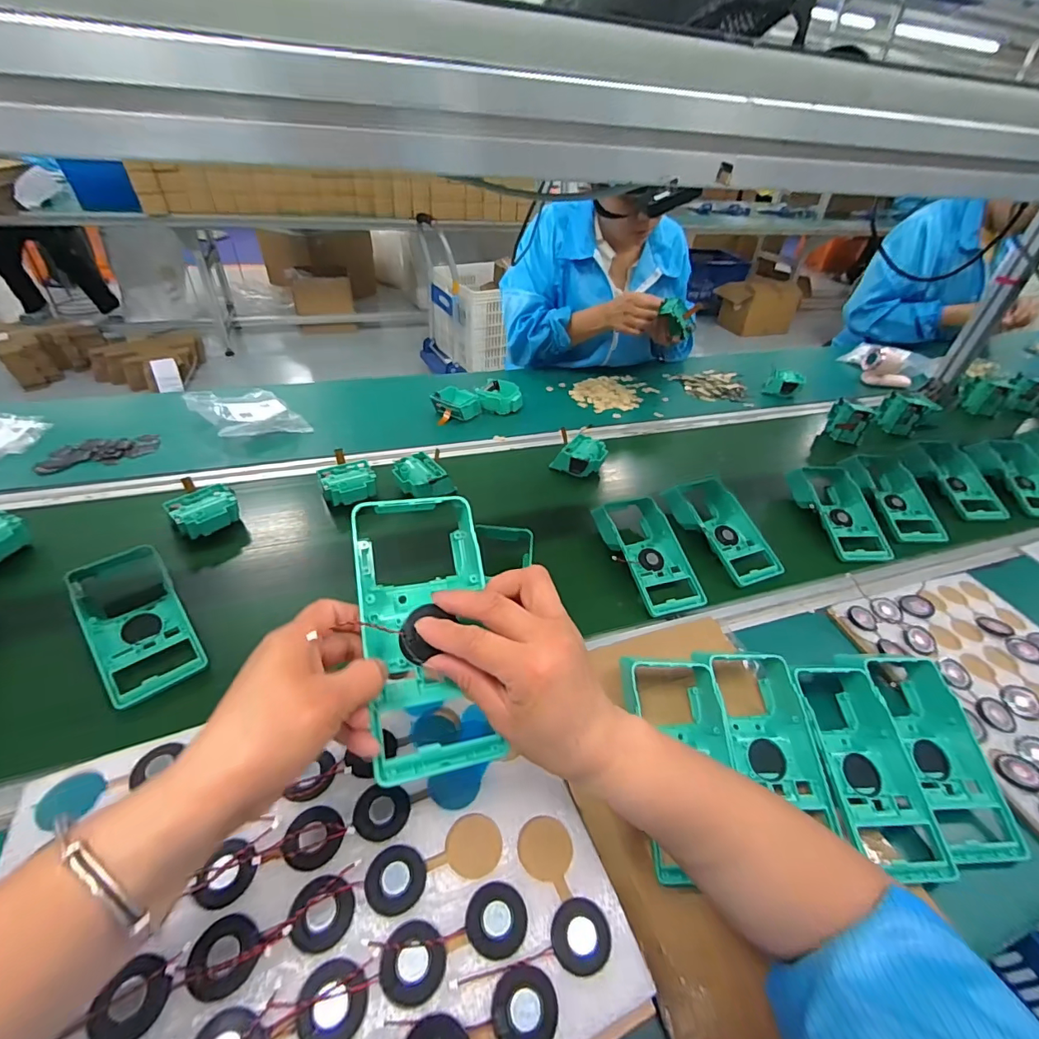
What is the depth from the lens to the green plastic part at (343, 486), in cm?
72.3
